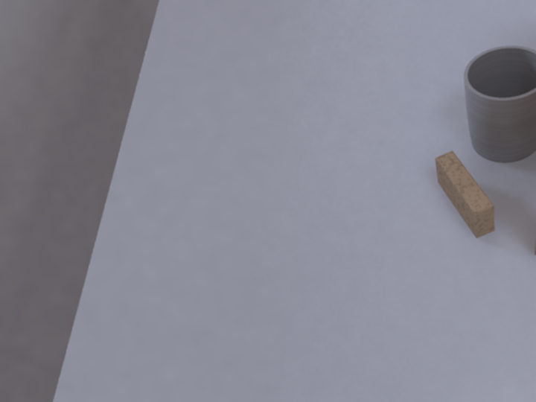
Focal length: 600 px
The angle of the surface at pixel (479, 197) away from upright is 90 degrees.
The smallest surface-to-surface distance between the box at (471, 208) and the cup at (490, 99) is 2.2 cm.
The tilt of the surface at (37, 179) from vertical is 0 degrees.
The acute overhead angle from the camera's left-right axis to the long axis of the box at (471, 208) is 73 degrees.
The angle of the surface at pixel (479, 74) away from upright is 1 degree.
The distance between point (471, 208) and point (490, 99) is 6.7 cm.
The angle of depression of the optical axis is 48 degrees.
